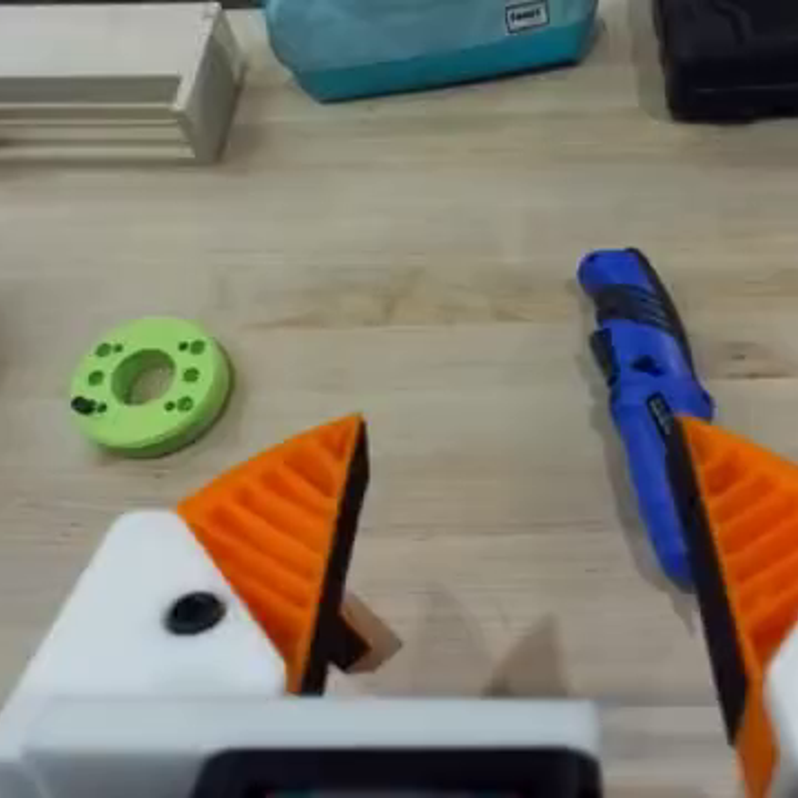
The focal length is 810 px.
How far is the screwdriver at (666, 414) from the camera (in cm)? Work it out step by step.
Actual size ≈ 5.5 cm
Edges: (614, 428), (713, 402)
Size in pixels = √((713 − 614)² + (428 − 402)²) = 102 px
Distance = focal length × actual size ÷ size in pixels = 810 × 5.5 ÷ 102 = 43.7 cm
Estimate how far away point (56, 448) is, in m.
0.480
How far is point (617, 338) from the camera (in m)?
0.456
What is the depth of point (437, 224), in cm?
54.5
